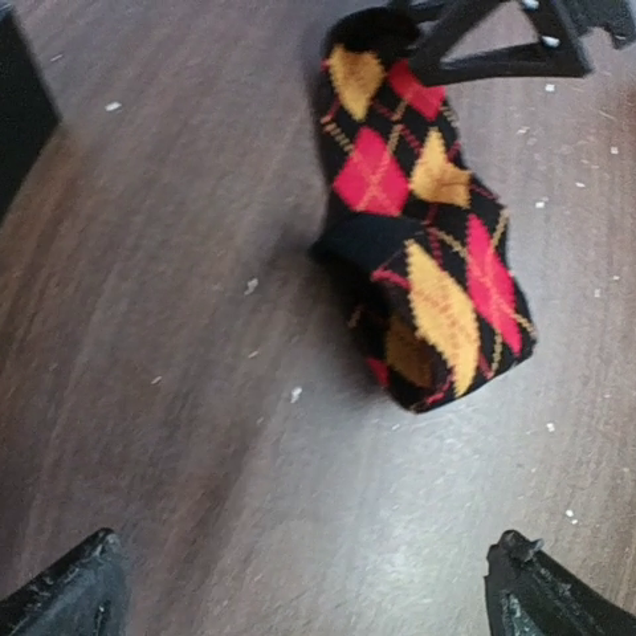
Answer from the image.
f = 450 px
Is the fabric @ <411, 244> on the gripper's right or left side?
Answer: Right
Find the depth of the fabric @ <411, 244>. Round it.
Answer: 16 centimetres
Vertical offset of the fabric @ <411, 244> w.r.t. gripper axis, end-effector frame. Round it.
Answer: 5 centimetres up
